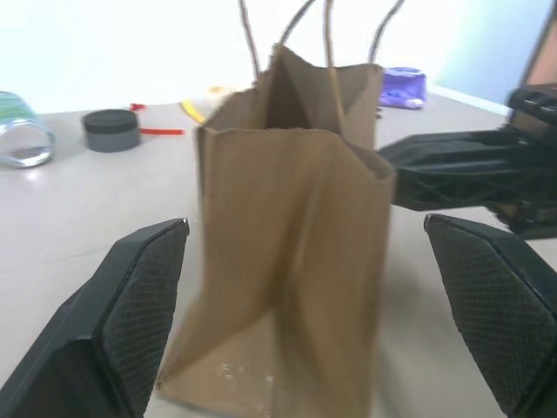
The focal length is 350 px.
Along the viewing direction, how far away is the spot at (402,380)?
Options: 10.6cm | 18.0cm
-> 18.0cm
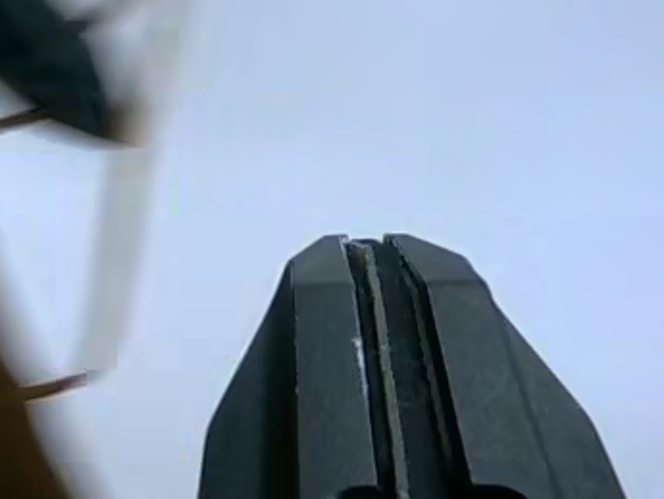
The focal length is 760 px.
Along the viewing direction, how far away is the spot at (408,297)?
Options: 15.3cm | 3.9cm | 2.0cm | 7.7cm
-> 7.7cm
